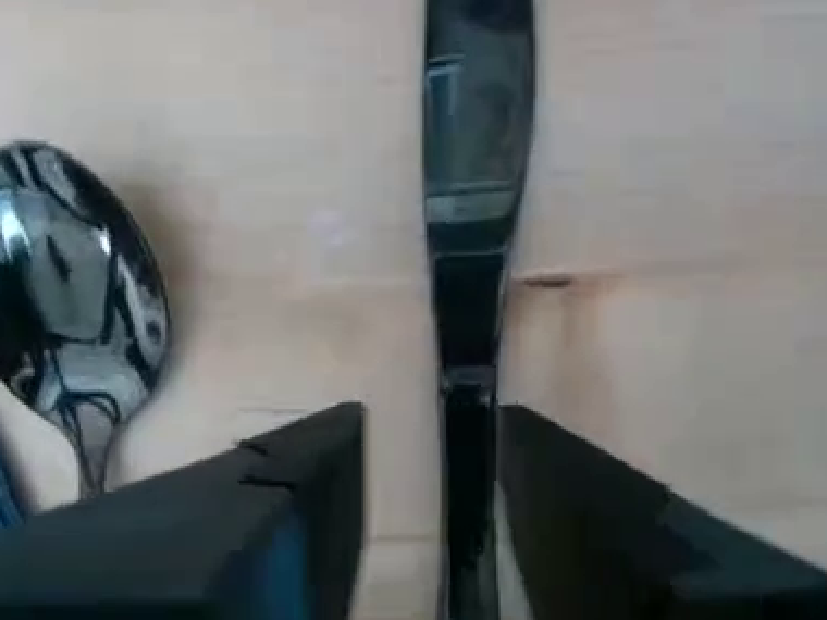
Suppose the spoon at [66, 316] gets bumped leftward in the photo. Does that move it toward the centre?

no

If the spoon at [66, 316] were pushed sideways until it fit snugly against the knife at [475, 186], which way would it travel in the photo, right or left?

right

